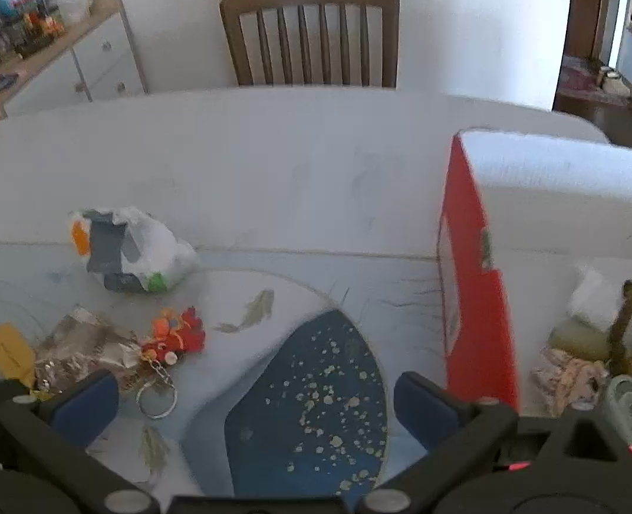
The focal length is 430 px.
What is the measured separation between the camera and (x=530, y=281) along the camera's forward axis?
0.32 m

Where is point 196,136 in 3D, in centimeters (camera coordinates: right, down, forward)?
(-13.8, -14.4, 49.2)

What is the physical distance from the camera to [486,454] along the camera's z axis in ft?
0.24

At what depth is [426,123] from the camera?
0.48 meters

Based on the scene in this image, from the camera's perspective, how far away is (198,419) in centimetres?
26.2

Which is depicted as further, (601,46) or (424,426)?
(601,46)

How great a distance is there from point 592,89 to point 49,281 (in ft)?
9.24

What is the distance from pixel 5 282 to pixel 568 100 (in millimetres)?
2618

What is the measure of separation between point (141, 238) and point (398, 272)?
0.640 feet

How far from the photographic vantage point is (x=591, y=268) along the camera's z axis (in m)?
0.32

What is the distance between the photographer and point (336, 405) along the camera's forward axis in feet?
0.88

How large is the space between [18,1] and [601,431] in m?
1.38

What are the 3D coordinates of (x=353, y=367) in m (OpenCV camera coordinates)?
(0.026, 0.072, 0.285)

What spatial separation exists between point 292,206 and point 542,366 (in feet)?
0.82

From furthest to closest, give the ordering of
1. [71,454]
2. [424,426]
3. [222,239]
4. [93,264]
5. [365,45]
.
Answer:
[365,45] > [222,239] > [93,264] > [424,426] > [71,454]

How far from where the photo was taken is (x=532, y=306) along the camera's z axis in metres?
0.30

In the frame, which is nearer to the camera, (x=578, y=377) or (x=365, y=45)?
(x=578, y=377)

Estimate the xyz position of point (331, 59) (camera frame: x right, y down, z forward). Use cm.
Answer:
(5.4, -52.9, 110.4)

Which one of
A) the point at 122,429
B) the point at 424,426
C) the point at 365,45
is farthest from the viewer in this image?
the point at 365,45

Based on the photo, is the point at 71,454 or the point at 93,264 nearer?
the point at 71,454

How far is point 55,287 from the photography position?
0.34 metres

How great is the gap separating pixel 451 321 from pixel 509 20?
1.11 meters

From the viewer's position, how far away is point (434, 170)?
423 mm
